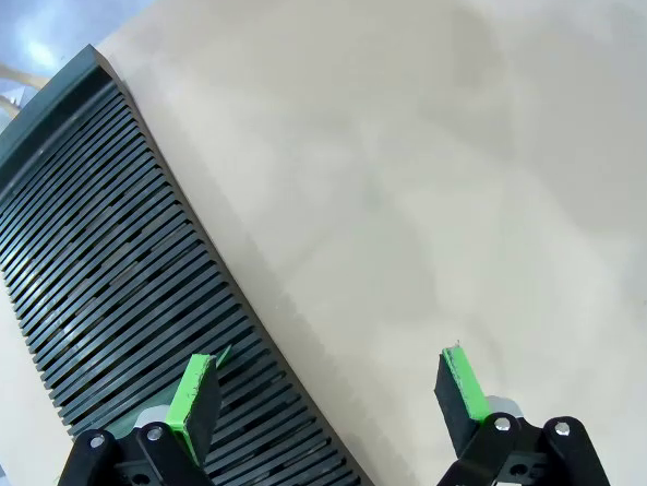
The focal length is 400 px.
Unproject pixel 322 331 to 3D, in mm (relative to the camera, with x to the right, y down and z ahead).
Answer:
(-1, 55, 242)

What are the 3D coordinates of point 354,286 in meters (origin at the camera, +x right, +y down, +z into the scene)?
(0.019, 0.027, 0.244)

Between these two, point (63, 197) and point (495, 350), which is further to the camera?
point (63, 197)

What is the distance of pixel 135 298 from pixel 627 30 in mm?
460

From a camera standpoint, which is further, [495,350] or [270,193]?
[270,193]

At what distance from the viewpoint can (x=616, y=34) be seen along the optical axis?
0.244 m

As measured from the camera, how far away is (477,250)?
237 millimetres

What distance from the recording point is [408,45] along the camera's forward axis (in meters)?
0.262

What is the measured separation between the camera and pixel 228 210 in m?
0.261

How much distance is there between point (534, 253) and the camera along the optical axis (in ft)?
0.760

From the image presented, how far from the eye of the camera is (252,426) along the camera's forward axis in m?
0.220

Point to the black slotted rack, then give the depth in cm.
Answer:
(104, 255), 24.5 cm

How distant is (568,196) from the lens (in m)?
0.233

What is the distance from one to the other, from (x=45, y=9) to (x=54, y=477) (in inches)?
76.66

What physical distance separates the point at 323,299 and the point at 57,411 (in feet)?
0.785

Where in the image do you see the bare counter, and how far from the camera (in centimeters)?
[441, 177], 24.6 centimeters

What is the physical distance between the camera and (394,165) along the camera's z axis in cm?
25.1

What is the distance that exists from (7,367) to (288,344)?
26.7cm
